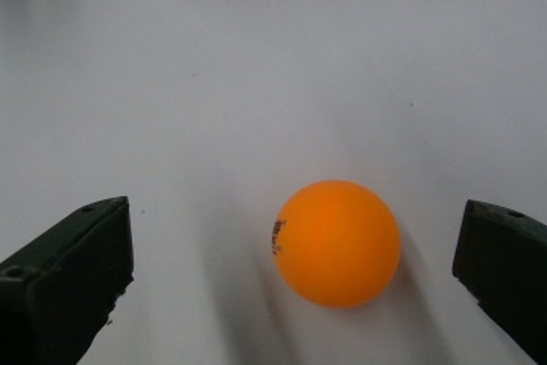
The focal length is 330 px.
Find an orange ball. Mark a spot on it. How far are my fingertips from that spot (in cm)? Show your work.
Where the fingertips would meet: pixel (285, 207), depth ≈ 11.2 cm
Orange ball: pixel (335, 241), depth ≈ 8.8 cm
Forward = object depth − fingertip depth = 8.8 − 11.2 = -2.4 cm
Right of the fingertips ≈ 1.1 cm
Down from the fingertips ≈ 0.7 cm
Total distance = √(forward² + right² + down²) = √((-2.4)² + 1.1² + 0.7²) = 2.7 cm
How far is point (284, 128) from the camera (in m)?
0.144
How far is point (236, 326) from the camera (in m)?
0.118
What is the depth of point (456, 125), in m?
0.134
